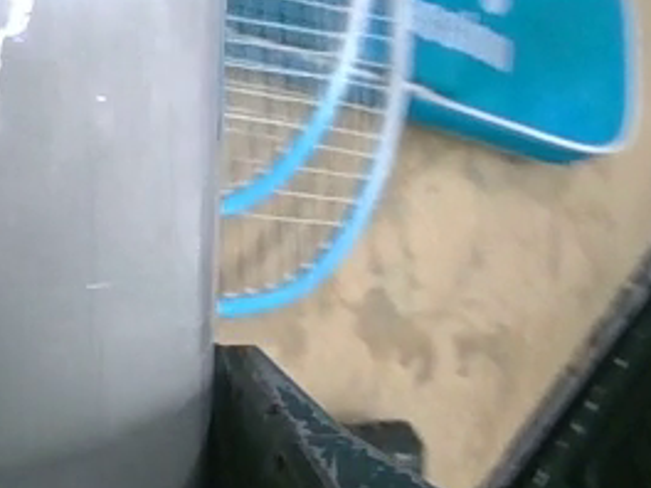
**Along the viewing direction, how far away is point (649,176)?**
Seen from the camera, point (649,176) lies at a depth of 23.0 inches.

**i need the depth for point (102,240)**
The image puts point (102,240) at a depth of 3.9 inches.

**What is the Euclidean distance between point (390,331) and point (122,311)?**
Going straight from point (390,331) to point (122,311) covers 13.1 inches.

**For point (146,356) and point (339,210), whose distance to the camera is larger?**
Of point (146,356) and point (339,210), the more distant from the viewpoint is point (339,210).

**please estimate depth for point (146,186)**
Point (146,186) lies at roughly 4.0 inches from the camera.

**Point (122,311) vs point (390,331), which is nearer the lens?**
Between point (122,311) and point (390,331), the one more in the foreground is point (122,311).

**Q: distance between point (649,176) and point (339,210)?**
The Euclidean distance from point (649,176) to point (339,210) measures 9.5 inches.

